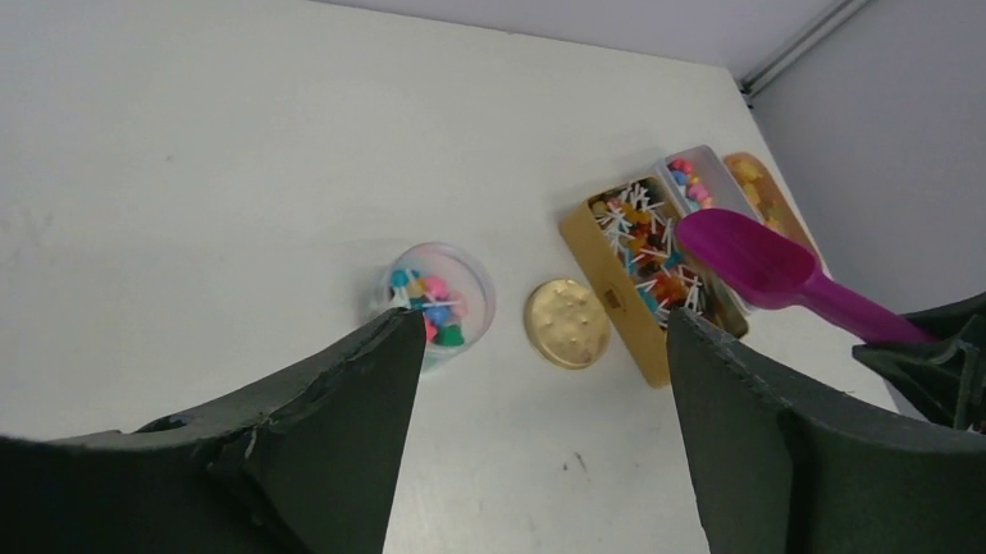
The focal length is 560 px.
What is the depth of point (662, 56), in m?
0.786
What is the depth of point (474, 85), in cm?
58.1
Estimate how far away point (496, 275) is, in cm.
49.6
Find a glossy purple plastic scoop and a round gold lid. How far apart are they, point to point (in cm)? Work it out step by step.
Glossy purple plastic scoop: at (772, 271), depth ≈ 43.5 cm
Round gold lid: at (565, 311), depth ≈ 50.2 cm
Gap across the image ≈ 16.5 cm
Depth gap = 50.2 - 43.5 = 6.7 cm
Distance = √(gap across the image² + depth gap²) = √(16.5² + 6.7²) = 17.8 cm
